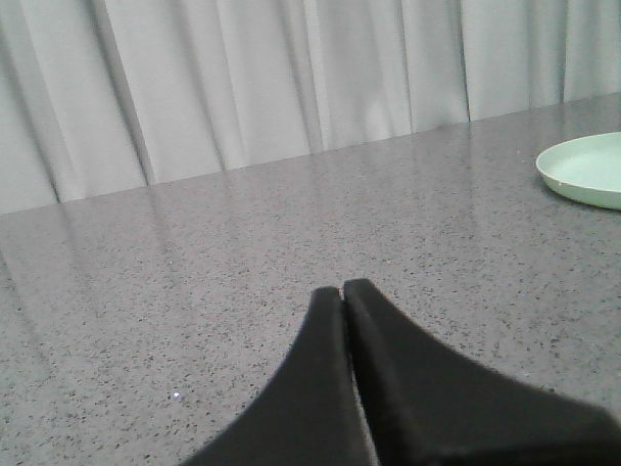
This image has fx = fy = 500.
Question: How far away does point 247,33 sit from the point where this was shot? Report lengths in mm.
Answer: approx. 669 millimeters

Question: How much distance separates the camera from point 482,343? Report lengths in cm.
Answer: approx. 28 centimeters

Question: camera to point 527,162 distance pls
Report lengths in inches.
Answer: approx. 22 inches

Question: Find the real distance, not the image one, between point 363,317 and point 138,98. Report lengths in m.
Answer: approx. 0.65 meters

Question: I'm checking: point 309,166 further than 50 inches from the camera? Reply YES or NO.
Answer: NO

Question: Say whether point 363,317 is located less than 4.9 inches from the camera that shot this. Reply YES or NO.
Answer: YES

